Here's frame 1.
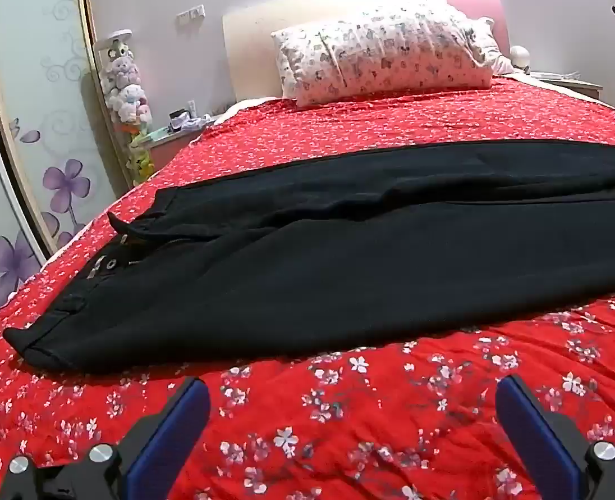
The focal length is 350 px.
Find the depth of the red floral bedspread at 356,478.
11.1 cm

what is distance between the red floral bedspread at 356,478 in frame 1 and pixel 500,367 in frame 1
8.1 cm

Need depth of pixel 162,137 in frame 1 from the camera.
162.1 cm

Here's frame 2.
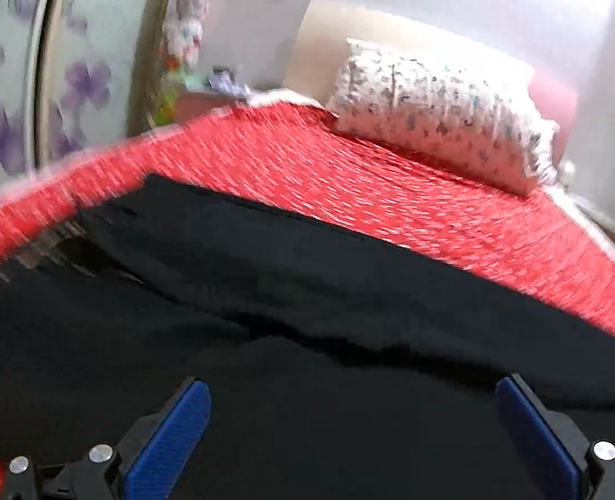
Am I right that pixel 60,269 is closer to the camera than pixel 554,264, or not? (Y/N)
Y

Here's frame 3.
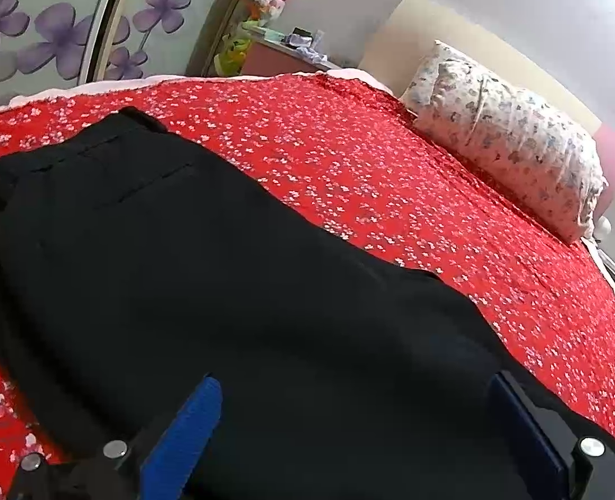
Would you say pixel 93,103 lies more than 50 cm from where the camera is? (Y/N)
N

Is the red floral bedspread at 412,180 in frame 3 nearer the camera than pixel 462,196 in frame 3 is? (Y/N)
Y

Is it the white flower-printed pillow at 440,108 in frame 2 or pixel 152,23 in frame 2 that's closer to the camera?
the white flower-printed pillow at 440,108 in frame 2

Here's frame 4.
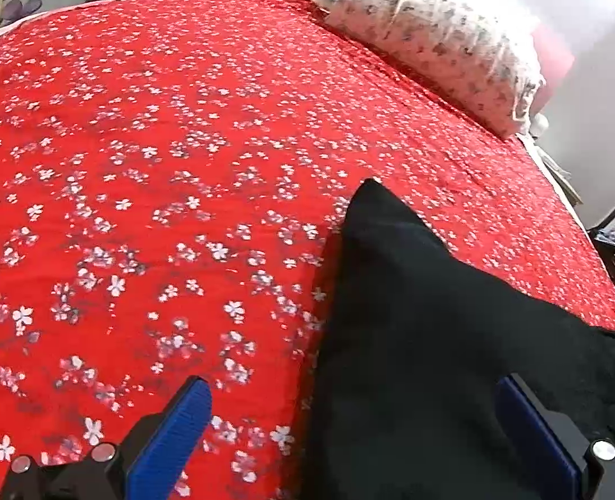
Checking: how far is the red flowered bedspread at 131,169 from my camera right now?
20.9 cm

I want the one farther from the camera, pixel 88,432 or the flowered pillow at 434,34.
the flowered pillow at 434,34

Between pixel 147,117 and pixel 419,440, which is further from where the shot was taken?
pixel 147,117

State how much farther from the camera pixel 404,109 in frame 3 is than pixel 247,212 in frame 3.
101.7 cm

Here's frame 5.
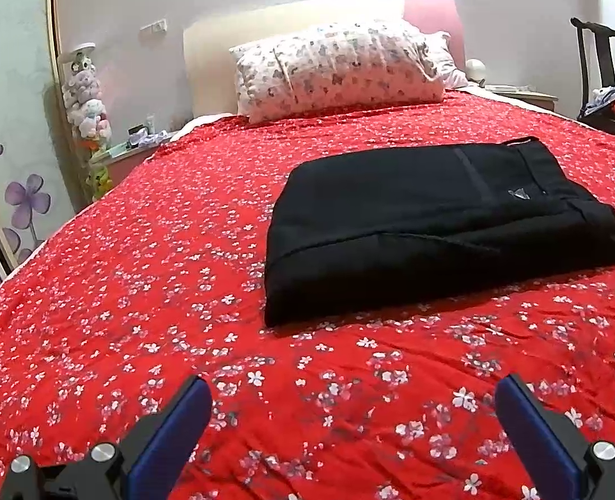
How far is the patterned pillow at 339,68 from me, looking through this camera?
104.3 cm

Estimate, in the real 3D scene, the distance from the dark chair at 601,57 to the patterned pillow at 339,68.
155.3 cm

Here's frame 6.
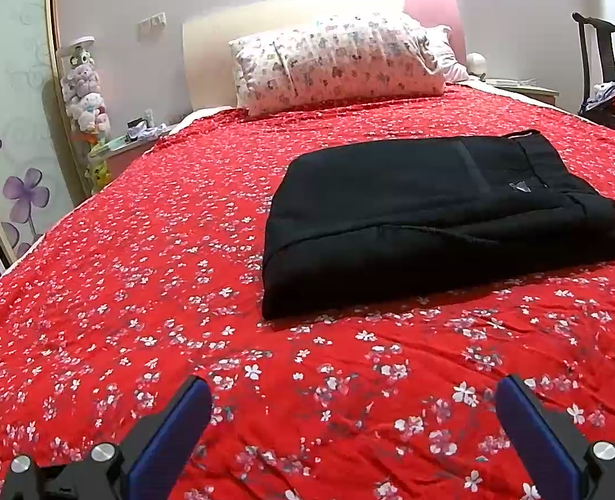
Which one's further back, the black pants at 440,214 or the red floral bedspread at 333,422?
the black pants

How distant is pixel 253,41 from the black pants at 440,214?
131.9 cm

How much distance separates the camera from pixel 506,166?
29.5 cm

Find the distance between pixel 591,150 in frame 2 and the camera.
140.5 cm

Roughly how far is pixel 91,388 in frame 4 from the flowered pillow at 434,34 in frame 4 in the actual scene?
104.0 cm

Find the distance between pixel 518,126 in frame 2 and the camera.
89.0 cm

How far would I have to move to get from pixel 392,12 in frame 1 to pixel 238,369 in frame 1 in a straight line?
126.2 cm

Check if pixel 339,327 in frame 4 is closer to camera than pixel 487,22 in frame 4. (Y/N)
Y

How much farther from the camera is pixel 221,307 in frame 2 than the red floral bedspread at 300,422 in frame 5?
11.6 cm

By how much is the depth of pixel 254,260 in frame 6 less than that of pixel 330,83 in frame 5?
76.1 cm

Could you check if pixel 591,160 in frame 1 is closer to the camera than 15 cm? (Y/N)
N

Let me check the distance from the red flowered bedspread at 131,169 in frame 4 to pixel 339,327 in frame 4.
17.1 cm

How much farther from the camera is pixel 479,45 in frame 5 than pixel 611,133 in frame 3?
36.9 cm

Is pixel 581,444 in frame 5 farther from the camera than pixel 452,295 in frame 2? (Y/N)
N

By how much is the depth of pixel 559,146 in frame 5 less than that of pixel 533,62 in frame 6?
105.5 cm

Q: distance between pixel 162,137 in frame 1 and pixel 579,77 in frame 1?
242.5 cm

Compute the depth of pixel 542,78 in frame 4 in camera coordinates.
126.9 cm

